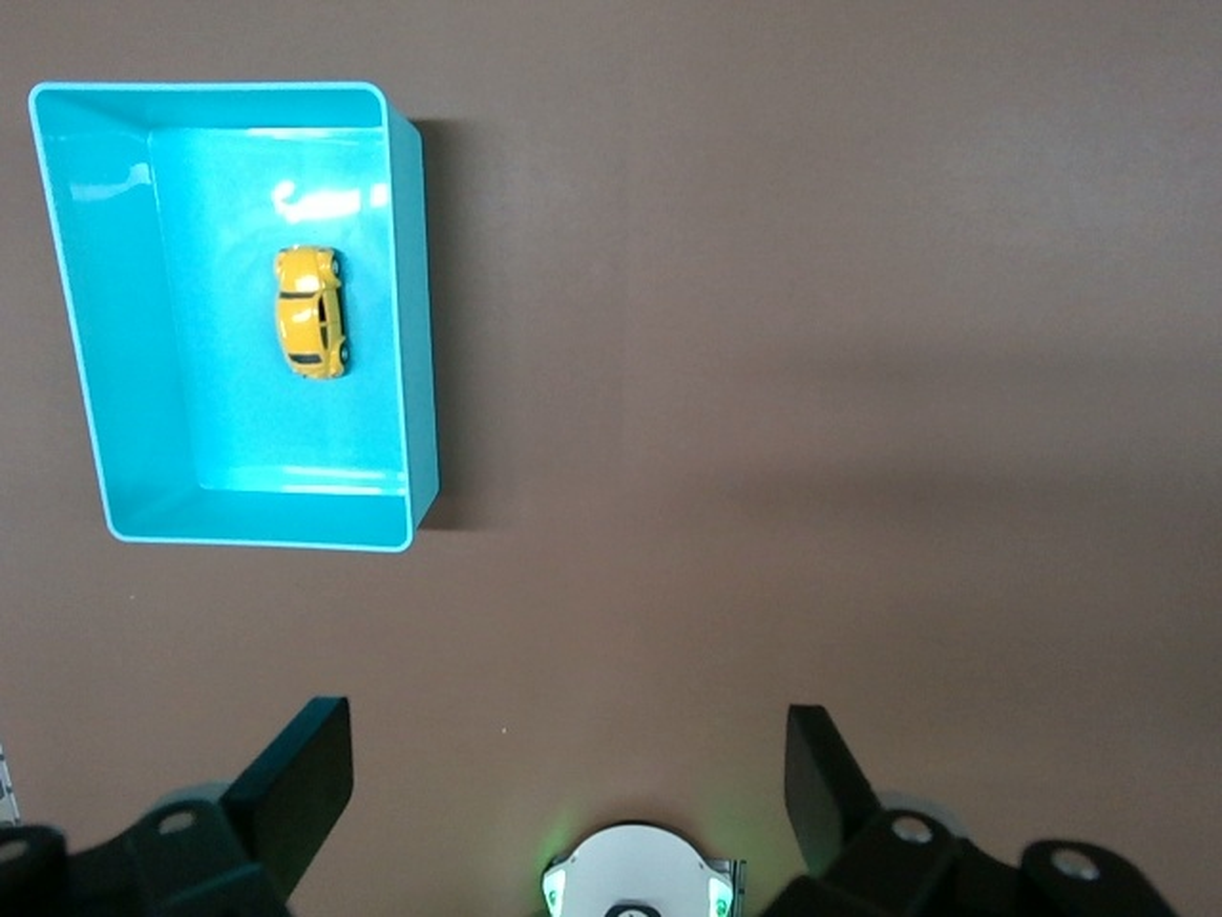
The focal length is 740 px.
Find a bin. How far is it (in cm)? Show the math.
Pixel: (121, 365)
Edges: (224, 85), (247, 545)
Span in pixels = sqrt((247 - 224)^2 + (545 - 85)^2) = 461 px
Actual span: about 32.4 cm
Distance from the camera = focal length * actual span / span in pixels = 740 * 32.4 / 461 = 52.0 cm
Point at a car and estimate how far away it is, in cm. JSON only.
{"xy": [310, 312], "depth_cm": 57.6}
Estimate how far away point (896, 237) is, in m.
0.566
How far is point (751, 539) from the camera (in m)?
0.638
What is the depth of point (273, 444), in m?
0.644
